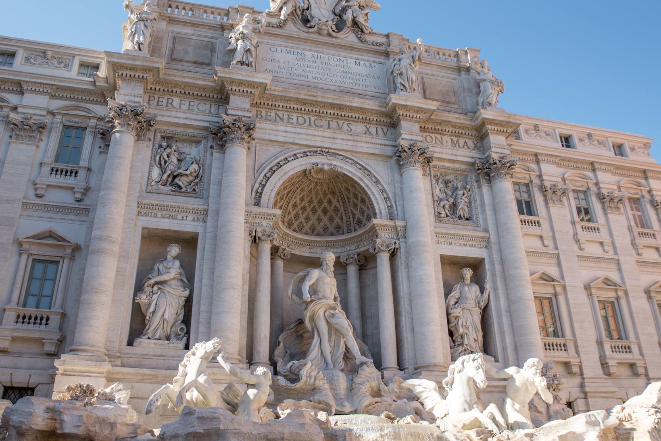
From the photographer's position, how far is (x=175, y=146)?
62.6 feet

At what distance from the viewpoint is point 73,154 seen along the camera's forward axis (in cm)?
1892

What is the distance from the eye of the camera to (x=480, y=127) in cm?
2213

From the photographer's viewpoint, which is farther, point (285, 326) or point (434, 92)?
point (434, 92)

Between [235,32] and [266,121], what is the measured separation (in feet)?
10.6

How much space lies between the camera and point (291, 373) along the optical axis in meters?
16.4

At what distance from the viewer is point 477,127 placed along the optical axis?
2218 centimetres

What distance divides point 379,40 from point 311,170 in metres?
6.55

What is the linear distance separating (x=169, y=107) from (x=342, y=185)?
20.9 ft

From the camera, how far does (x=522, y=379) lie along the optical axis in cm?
1350

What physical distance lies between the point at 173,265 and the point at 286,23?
10283mm

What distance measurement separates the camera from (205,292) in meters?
16.9

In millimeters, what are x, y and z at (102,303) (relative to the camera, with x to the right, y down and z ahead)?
(-6000, 2176, 15641)

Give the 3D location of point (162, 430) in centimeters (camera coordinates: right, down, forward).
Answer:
(-279, 349, 995)

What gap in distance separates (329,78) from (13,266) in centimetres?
1211

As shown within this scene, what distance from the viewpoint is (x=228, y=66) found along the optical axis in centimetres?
2053

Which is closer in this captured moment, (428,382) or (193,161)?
(428,382)

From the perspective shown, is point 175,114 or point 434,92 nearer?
point 175,114

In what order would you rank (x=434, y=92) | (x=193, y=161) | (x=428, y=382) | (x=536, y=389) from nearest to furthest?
1. (x=536, y=389)
2. (x=428, y=382)
3. (x=193, y=161)
4. (x=434, y=92)

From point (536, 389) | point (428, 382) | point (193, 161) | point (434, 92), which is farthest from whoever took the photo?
point (434, 92)

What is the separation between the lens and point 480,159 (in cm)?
2185

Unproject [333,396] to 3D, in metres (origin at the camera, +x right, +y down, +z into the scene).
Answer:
(0.08, 4.56, 15.63)

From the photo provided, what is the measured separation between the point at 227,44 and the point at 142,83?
3.66 meters
